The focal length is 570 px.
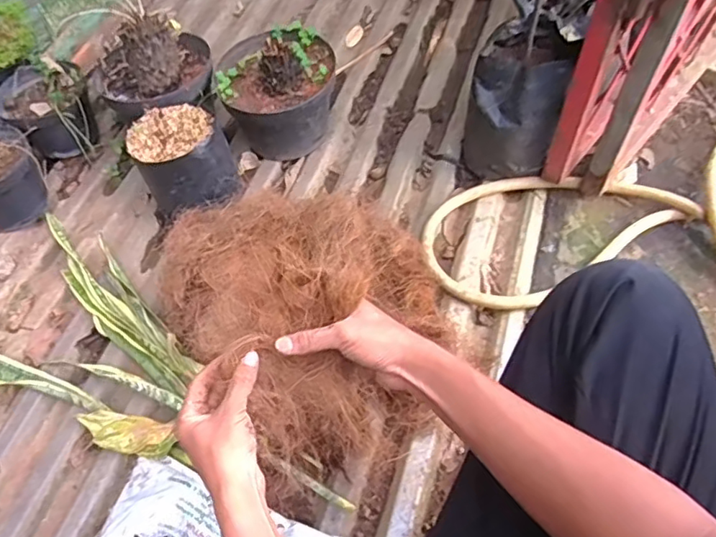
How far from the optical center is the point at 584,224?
3.188ft

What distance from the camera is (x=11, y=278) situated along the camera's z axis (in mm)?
950

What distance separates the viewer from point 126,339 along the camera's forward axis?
2.779 ft

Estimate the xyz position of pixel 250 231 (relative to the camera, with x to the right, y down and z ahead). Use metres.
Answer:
(-0.160, -0.052, 0.826)

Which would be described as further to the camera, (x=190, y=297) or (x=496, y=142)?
(x=496, y=142)

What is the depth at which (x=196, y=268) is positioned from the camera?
765mm

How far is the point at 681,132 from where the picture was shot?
1.110m

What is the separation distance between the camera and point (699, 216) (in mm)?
951

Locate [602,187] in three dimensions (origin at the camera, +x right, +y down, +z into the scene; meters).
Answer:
(0.398, -0.129, 0.979)

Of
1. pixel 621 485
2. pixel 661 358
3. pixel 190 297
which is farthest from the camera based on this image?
pixel 190 297

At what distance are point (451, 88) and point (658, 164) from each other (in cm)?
40.9

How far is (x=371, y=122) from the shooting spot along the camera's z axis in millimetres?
1155

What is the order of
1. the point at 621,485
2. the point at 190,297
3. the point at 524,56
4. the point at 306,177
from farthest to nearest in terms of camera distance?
1. the point at 306,177
2. the point at 524,56
3. the point at 190,297
4. the point at 621,485

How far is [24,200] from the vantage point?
38.55 inches

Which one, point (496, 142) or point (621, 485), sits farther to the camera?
point (496, 142)

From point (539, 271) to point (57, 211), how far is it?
86.9 cm

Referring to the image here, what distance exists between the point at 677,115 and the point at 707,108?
0.061 m

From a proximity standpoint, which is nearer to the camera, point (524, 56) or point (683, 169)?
point (524, 56)

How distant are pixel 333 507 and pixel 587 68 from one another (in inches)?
26.96

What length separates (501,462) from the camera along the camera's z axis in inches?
17.55

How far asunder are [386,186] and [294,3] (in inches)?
24.79

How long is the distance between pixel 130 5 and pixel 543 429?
3.021 ft

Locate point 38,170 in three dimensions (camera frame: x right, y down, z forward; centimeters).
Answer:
(-56.1, -16.8, 97.1)
